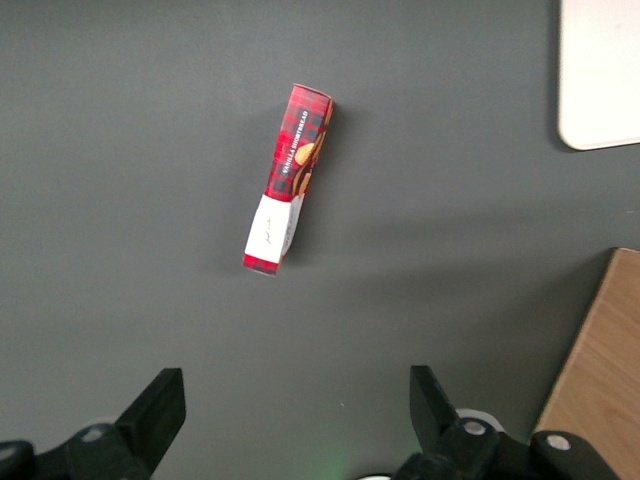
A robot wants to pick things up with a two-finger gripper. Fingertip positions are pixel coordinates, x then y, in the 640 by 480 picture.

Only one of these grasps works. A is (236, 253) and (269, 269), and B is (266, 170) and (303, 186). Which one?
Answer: B

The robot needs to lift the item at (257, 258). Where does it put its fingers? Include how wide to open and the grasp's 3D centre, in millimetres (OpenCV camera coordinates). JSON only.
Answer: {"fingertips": [[261, 176], [305, 190]], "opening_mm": 52, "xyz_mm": [-45, -70, 444]}

